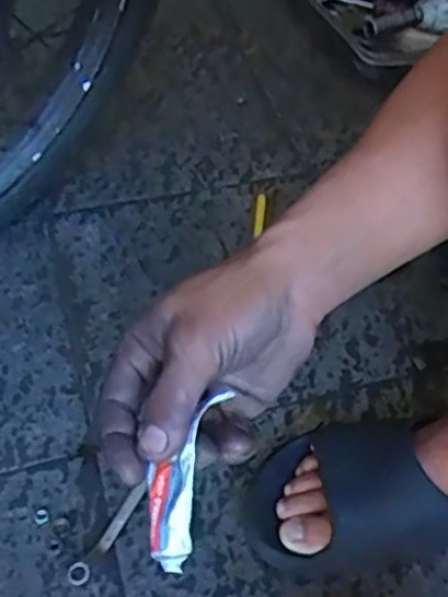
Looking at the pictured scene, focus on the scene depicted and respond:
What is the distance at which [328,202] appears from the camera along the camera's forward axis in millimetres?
377

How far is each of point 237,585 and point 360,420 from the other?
0.585 feet

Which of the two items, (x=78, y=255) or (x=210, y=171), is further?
(x=210, y=171)

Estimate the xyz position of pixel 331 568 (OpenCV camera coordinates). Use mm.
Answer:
(78, 196, 497)

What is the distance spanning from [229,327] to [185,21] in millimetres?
834

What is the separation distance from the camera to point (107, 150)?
815mm

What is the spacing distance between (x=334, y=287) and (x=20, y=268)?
0.41 meters

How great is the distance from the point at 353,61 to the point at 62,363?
542mm

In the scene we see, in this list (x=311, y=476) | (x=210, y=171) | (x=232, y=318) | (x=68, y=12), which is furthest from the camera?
(x=210, y=171)

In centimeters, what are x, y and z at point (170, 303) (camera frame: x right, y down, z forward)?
(-2.6, 0.3, 35.3)

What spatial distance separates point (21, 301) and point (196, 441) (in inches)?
15.40

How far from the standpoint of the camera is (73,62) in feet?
2.22

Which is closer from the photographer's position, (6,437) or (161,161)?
(6,437)

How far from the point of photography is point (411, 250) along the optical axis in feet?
1.32

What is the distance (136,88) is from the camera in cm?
86.2

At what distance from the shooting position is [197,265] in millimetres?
717

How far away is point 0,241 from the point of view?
71.6cm

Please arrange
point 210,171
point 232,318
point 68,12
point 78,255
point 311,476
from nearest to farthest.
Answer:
point 232,318, point 311,476, point 68,12, point 78,255, point 210,171

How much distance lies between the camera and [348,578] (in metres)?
0.50

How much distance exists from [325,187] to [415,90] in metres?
0.09

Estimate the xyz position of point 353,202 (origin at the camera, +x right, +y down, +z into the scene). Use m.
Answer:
(0.070, -0.051, 0.380)

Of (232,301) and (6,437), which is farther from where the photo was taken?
(6,437)

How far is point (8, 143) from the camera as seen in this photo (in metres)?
0.69
